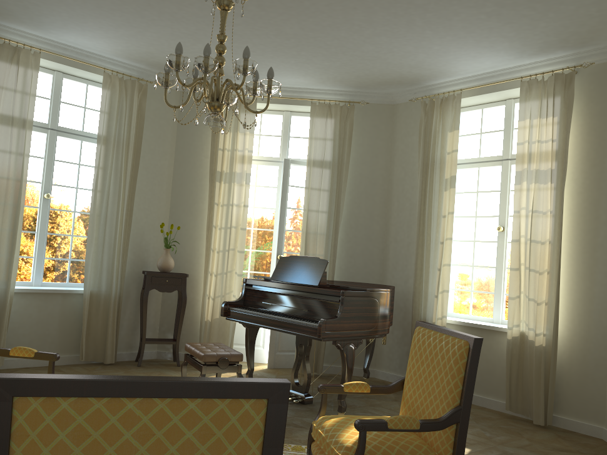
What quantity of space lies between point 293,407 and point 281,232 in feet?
8.27

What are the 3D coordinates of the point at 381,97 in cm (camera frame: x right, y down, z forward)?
(100, -167, 711)

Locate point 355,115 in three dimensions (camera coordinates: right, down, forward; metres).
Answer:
(0.68, -1.45, 7.18)

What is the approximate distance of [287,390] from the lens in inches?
52.7

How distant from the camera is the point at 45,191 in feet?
21.2

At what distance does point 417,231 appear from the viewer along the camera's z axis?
21.1ft

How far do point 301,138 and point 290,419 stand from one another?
3930 mm

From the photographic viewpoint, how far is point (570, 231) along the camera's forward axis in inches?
211

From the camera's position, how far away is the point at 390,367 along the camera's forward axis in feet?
22.3

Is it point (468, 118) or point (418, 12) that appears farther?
point (468, 118)

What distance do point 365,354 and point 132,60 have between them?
4.43m

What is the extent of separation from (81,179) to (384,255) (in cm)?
386

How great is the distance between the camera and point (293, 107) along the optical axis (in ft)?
24.1

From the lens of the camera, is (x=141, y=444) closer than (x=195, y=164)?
Yes

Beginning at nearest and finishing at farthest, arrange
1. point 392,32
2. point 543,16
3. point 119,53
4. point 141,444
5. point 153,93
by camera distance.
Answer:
point 141,444 < point 543,16 < point 392,32 < point 119,53 < point 153,93

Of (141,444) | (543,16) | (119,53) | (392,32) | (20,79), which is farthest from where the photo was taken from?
(119,53)

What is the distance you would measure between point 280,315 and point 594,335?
292 centimetres

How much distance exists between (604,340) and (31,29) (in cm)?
646

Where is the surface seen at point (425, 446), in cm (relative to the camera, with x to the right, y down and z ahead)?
(57, 103, 261)

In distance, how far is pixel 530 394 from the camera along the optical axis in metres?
5.34

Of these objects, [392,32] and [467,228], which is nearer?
[392,32]

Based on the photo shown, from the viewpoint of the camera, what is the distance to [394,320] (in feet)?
22.4

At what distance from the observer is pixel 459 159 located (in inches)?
264
